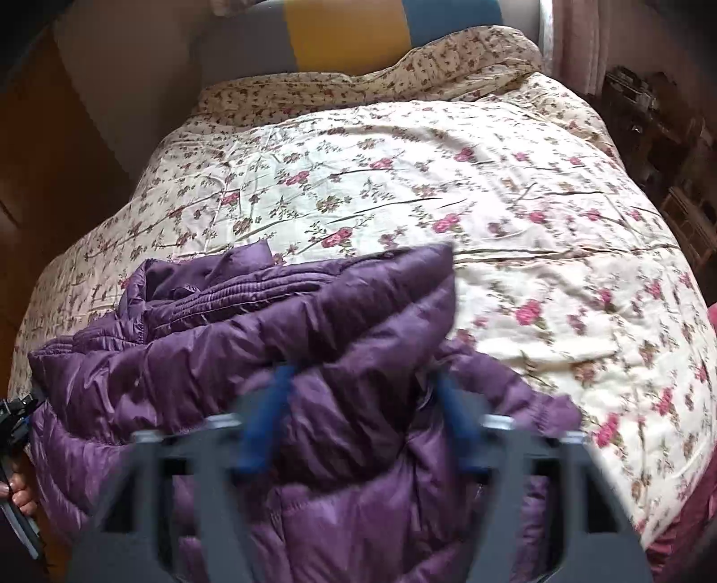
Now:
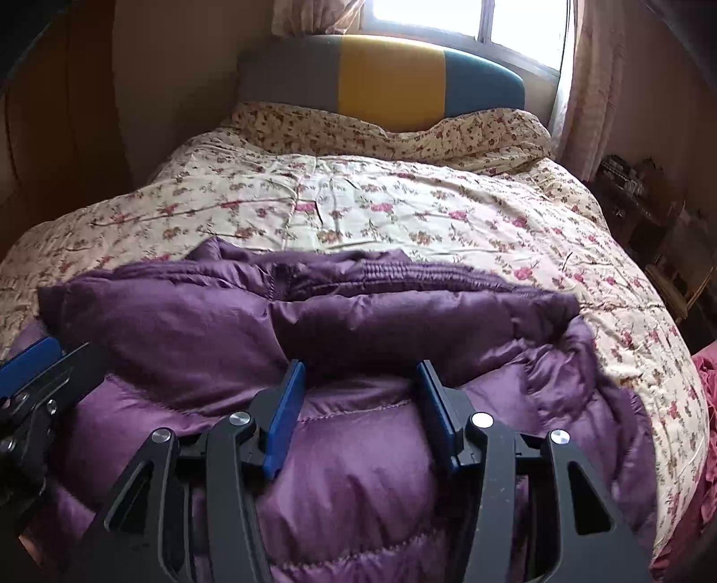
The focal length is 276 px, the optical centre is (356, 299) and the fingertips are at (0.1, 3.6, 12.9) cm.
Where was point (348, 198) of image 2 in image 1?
[269, 177]
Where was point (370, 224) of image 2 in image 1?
[281, 201]
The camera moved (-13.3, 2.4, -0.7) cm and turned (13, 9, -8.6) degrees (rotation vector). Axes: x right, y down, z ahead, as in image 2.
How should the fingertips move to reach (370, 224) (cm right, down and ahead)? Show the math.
Match in image 1: (281, 201)
Lens distortion: small
Without the rotation = (281, 201) rotated by (-13, -9, 8.6) degrees = (249, 251)
Parallax in x = 249 - 370 = -121 px
Pixels from centre = 249 - 356 = -107 px
Depth = (focal length * move right - pixels from centre * move ahead) / parallax = (276 * (-13.3) - (-107) * (-0.7)) / (-121) = (-3670.8 - 74.9) / (-121) = -3745.7 / (-121) = 31.0 cm
Right of the camera ~ 1.6 cm
Down from the camera ~ -8.7 cm
From the fingertips = (right, down, depth) - fingertips = (1.6, -8.7, 31.0) - (0.1, 3.6, 12.9) = (1.5, -12.3, 18.1) cm
Would closing now pinch that exact spot? no
